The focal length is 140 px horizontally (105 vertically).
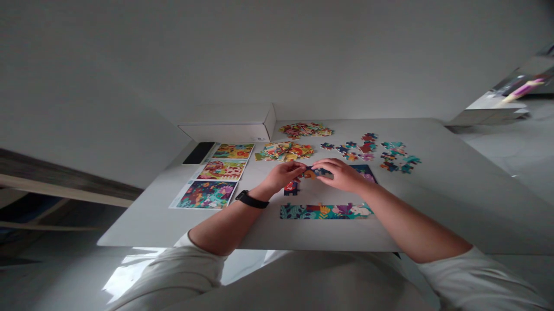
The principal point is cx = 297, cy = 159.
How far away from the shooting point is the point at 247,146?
23.99 inches

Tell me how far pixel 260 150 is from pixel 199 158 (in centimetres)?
26.0

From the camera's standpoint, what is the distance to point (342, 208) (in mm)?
396

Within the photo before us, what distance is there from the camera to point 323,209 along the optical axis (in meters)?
0.40

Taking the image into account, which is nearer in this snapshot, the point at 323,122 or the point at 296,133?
the point at 296,133

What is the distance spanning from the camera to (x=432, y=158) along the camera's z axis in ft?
1.75

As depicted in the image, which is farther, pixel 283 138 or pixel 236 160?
pixel 283 138

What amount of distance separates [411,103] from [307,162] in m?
0.78

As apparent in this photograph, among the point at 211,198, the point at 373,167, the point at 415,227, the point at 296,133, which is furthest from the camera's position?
the point at 296,133

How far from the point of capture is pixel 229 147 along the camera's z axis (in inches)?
24.05

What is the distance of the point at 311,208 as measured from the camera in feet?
1.30

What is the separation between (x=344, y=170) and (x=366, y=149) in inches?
11.60

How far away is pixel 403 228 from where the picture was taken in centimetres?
28.5

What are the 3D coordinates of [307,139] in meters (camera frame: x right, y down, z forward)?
(0.046, -0.123, 0.631)

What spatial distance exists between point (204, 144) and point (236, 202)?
0.47 m

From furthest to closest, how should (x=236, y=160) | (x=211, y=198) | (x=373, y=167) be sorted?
1. (x=236, y=160)
2. (x=373, y=167)
3. (x=211, y=198)

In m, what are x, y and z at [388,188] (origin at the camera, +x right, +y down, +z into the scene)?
(0.299, 0.124, 0.447)

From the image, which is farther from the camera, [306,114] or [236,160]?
[306,114]

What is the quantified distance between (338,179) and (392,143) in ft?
1.42

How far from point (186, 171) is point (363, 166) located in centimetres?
67.4

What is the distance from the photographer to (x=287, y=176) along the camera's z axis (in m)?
0.37

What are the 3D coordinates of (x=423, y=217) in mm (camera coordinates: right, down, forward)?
(260, 159, 280)

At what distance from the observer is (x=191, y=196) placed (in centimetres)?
44.7
